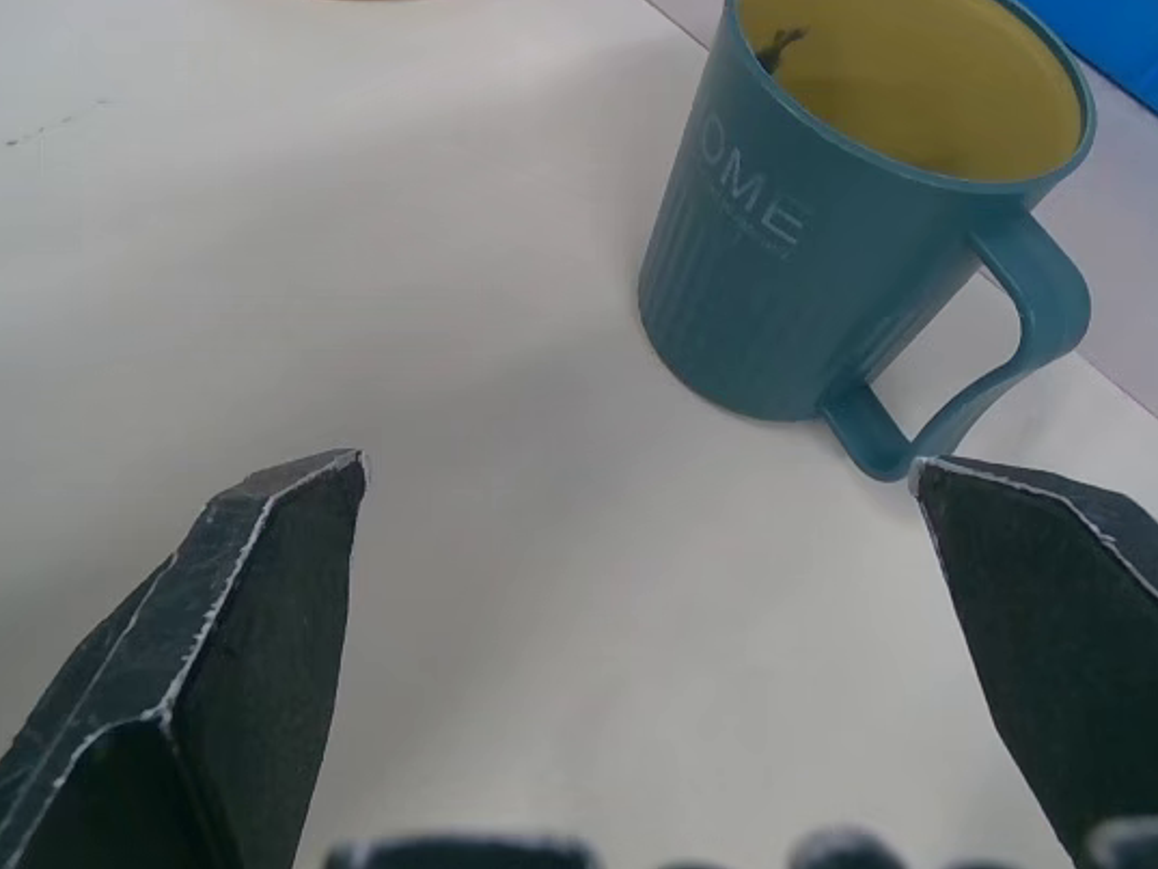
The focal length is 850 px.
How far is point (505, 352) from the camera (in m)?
0.230
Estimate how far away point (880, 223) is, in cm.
16.4
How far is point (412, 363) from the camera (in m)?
0.221
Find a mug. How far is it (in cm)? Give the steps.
Position in the image: (855, 216)
Opposite edges: (679, 148), (1077, 270)
Size in the image = sqrt((1077 - 679)^2 + (270 - 148)^2) = 416 px
Physical size ≈ 8.7 cm
Depth = focal length * physical size / size in the image = 850 * 8.7 / 416 = 17.8 cm
